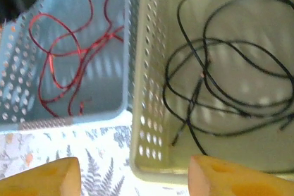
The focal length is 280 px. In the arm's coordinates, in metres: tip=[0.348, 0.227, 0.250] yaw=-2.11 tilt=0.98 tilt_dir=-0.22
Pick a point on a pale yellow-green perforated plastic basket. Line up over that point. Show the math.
Pale yellow-green perforated plastic basket: pixel (147, 37)
Spot straight below the gripper: (228, 192)
Error right in the image ≈ -0.053 m
Error up in the image ≈ 0.158 m
Image right, in the arm's axes = (cos(yaw), sin(yaw)) = (cos(-2.11), sin(-2.11)) = (-0.513, -0.858)
Image up, in the arm's axes = (-sin(yaw), cos(yaw)) = (0.858, -0.513)
Move = error right × image right + error up × image up = -0.053 × (-0.513, -0.858) + 0.158 × (0.858, -0.513) = (0.163, -0.036) m
Target = tip + move = (0.348, 0.227) + (0.163, -0.036) = (0.511, 0.191) m
Distance to move = √(0.163² + (-0.036)²) = 0.167 m
Lined up to begin with (within 0.02 m)? 0.167 ≥ 0.02, so no
